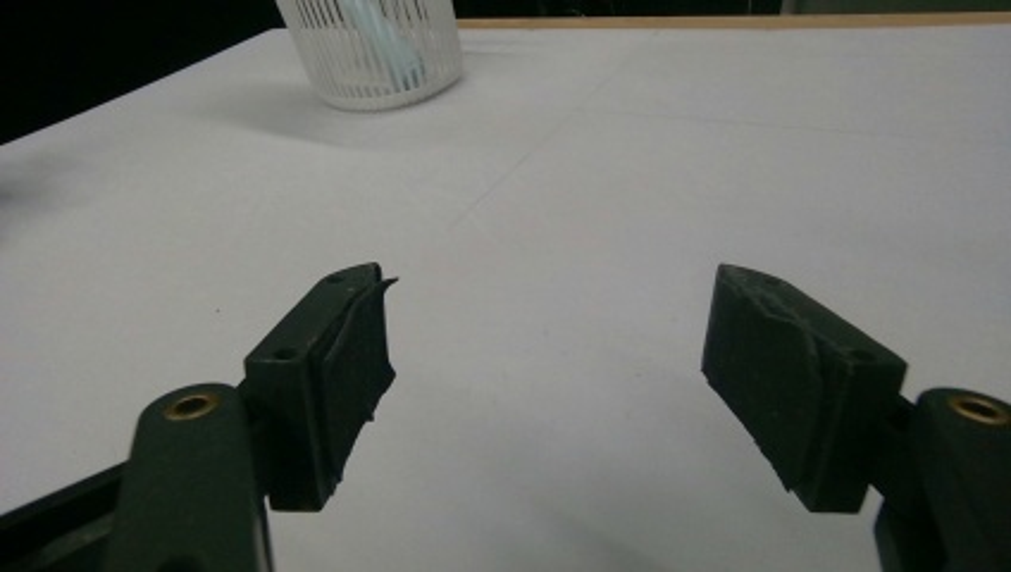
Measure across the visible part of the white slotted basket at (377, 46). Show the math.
Real size ≈ 11.8 cm
Edge pixels: (299, 54), (461, 54)
Apparent size = 461 - 299 = 162 px
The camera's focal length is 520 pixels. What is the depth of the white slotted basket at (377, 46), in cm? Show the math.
Depth = focal length * real size / apparent size = 520 * 11.8 / 162 = 37.9 cm
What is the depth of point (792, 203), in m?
0.22
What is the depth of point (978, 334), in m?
0.16
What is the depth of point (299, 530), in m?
0.15
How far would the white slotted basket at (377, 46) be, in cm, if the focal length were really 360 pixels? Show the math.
Depth = focal length * real size / apparent size = 360 * 11.8 / 162 = 26.2 cm
